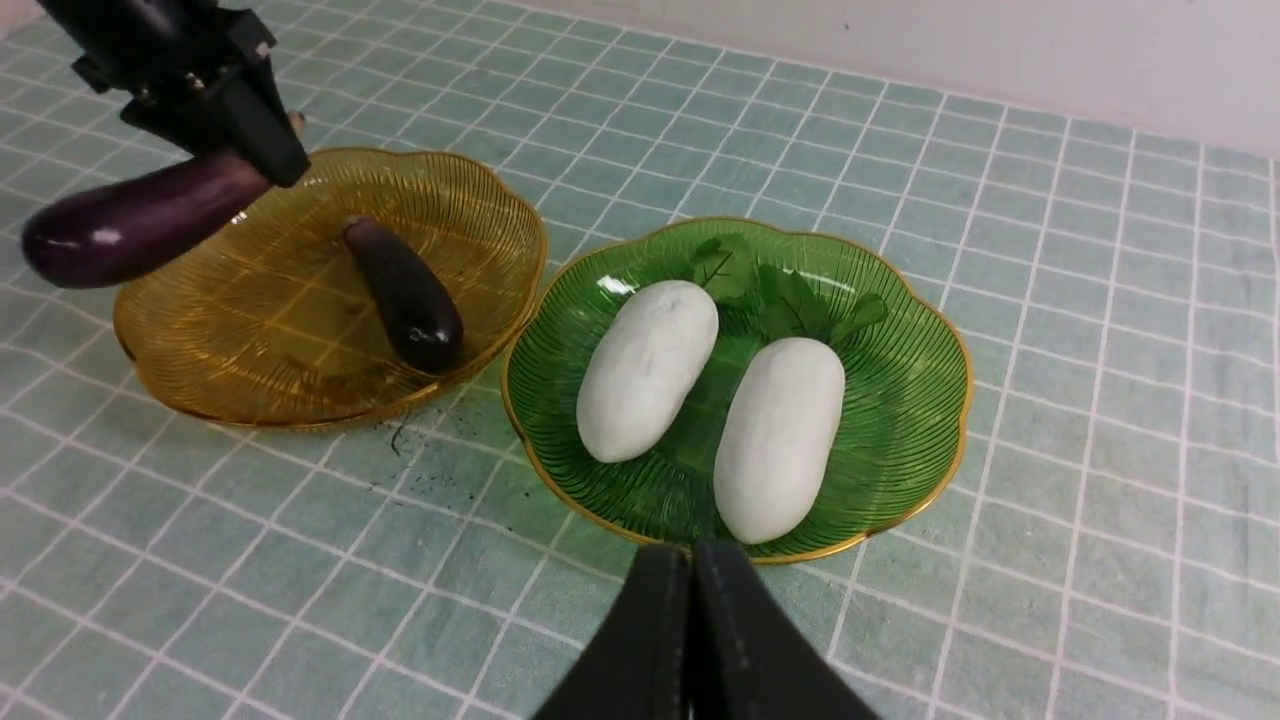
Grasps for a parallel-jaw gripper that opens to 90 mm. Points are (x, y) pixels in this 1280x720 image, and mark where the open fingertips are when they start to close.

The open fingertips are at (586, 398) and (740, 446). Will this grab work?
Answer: No

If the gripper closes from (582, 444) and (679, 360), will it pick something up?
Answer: No

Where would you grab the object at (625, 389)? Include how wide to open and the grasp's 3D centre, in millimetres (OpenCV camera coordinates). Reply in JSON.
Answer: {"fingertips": [[584, 365], [703, 409]], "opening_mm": 74, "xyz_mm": [-10, 6, 499]}

